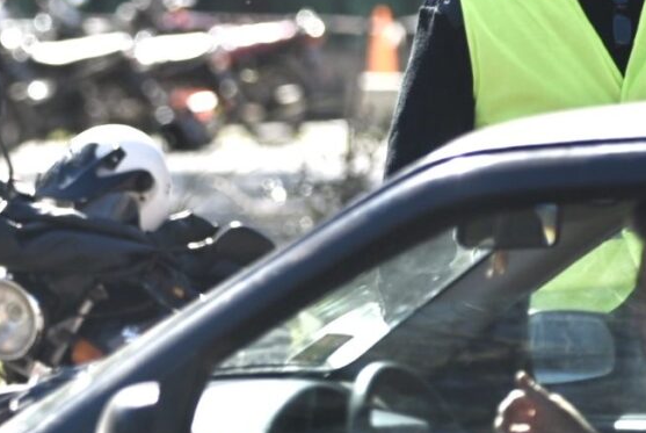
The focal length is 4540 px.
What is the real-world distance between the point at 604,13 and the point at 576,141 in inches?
99.3

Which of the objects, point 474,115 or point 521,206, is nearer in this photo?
point 521,206

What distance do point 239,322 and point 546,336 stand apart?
0.44 m

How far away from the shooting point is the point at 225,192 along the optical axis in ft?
77.0

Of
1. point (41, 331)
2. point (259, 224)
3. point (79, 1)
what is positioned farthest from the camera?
point (79, 1)

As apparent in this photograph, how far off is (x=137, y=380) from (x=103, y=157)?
5.92 metres

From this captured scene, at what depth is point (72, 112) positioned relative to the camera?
1359 inches

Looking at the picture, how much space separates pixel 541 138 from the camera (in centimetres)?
617

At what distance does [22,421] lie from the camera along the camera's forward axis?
21.6ft

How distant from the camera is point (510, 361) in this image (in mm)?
6125

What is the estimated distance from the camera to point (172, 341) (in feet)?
20.1

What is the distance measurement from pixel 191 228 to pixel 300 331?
18.9ft

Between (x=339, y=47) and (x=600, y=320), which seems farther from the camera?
(x=339, y=47)

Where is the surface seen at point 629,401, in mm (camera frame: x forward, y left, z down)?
(6042, -408, 246)

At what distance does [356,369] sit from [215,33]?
31264 mm

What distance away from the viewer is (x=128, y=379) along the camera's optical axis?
6132 millimetres

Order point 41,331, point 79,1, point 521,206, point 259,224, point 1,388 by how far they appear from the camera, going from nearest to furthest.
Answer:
point 521,206 < point 1,388 < point 41,331 < point 259,224 < point 79,1

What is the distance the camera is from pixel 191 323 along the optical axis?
20.1 ft

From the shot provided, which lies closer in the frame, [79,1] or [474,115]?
[474,115]

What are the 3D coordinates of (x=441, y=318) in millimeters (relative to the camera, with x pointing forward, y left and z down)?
(6208, -162, 140)

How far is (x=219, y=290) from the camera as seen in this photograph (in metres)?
6.23

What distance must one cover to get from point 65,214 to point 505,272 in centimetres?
524

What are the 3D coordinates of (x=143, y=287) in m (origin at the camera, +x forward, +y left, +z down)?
(11.52, 0.46, 0.18)
